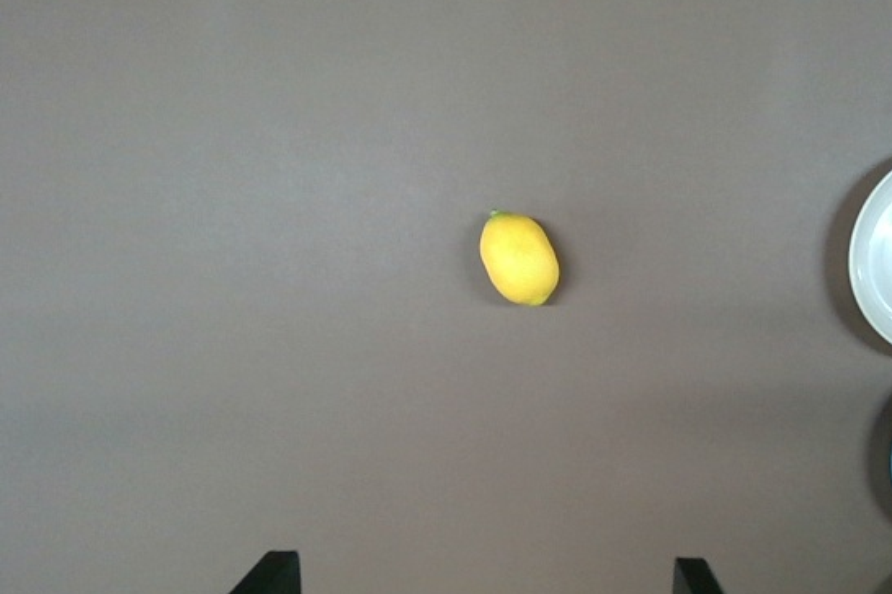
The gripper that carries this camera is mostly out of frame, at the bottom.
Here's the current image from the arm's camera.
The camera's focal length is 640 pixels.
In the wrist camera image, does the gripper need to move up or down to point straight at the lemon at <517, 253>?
up
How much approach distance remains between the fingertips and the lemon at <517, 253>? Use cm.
roughly 39.1 cm
